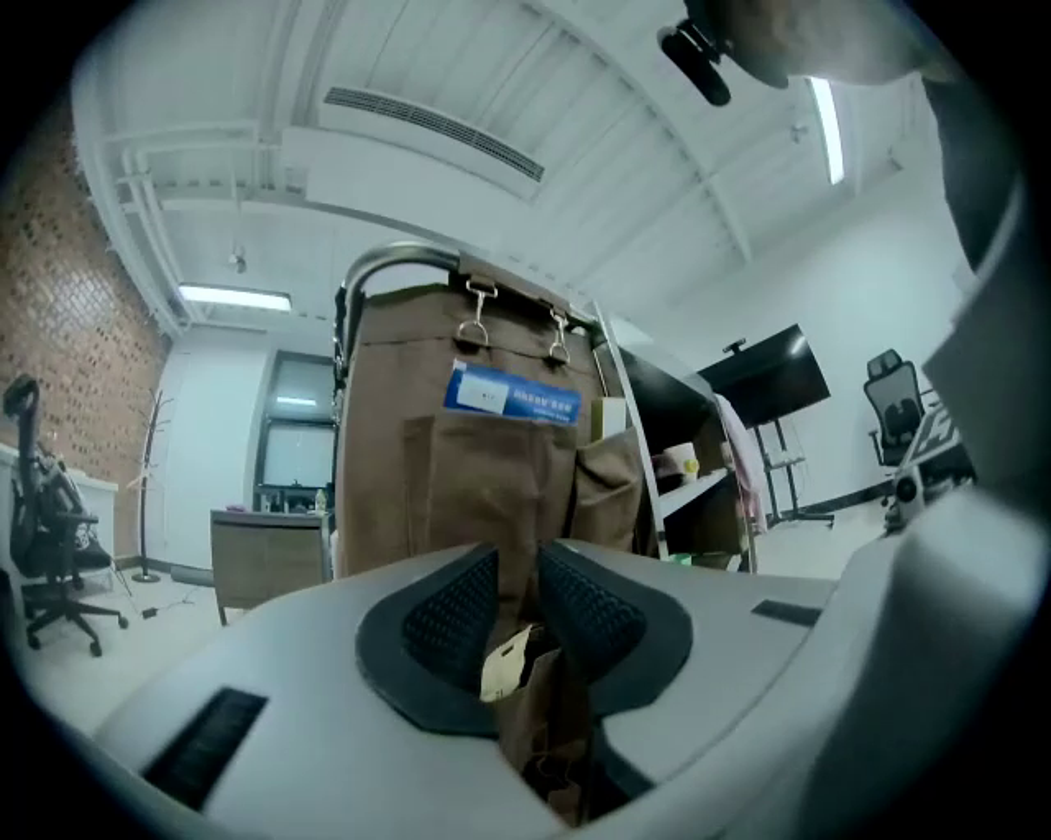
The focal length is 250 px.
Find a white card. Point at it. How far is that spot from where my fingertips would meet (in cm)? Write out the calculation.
Where the fingertips would meet: pixel (538, 529), depth ~ 11.0 cm
White card: pixel (483, 394), depth ~ 17.5 cm
Forward = object depth - fingertip depth = 17.5 - 11.0 = 6.5 cm
Right of the fingertips ~ -3.5 cm
Down from the fingertips ~ -6.9 cm
Distance = sqrt(forward**2 + right**2 + down**2) = sqrt(6.5**2 + (-3.5)**2 + (-6.9)**2) = 10.1 cm
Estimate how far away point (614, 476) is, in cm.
19.5
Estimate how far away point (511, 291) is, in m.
0.244
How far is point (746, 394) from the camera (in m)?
2.072
